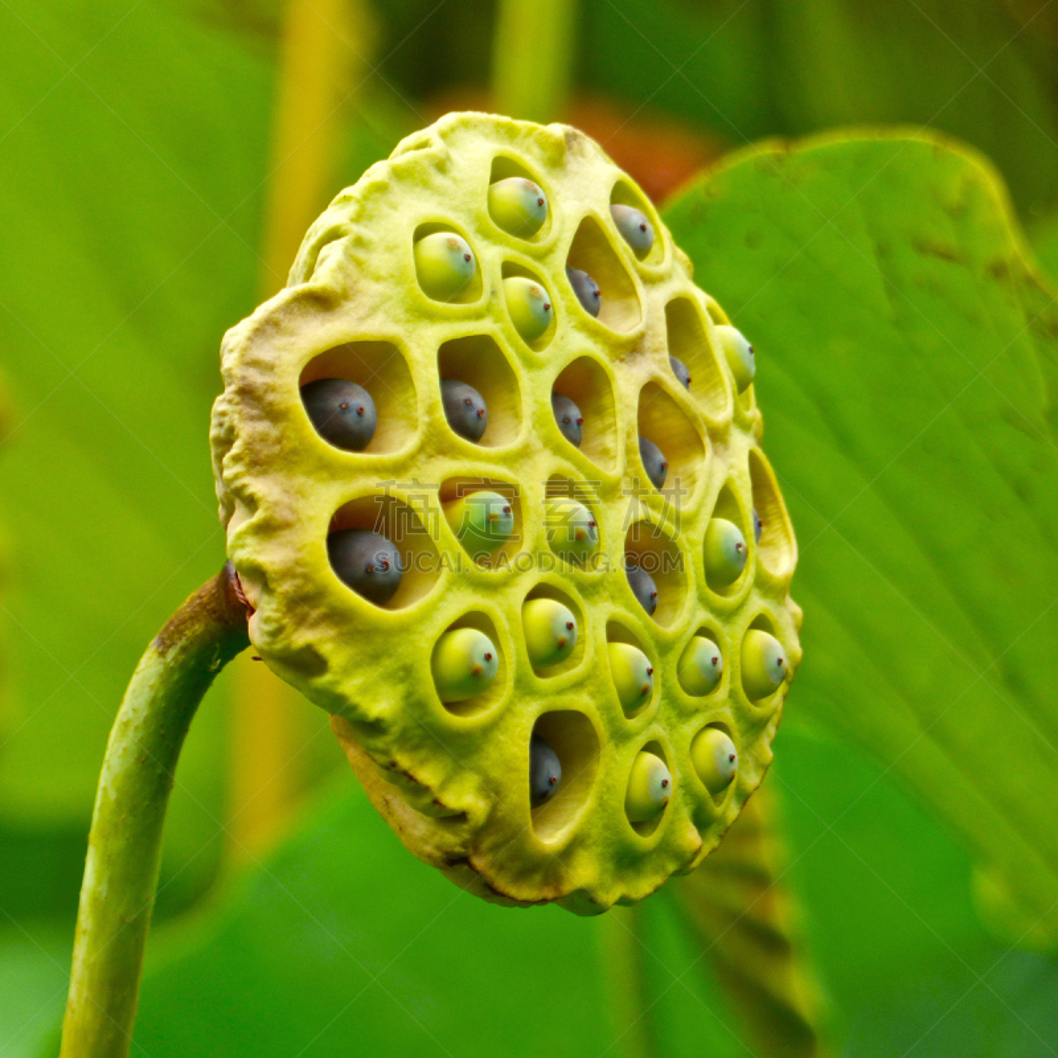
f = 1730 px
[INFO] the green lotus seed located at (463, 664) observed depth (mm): 234
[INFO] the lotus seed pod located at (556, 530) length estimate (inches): 4.5
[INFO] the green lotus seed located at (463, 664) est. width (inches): 0.4
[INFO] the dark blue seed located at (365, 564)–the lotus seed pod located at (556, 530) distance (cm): 3.2
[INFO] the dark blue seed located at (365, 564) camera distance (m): 0.233
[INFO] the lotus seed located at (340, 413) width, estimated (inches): 0.5
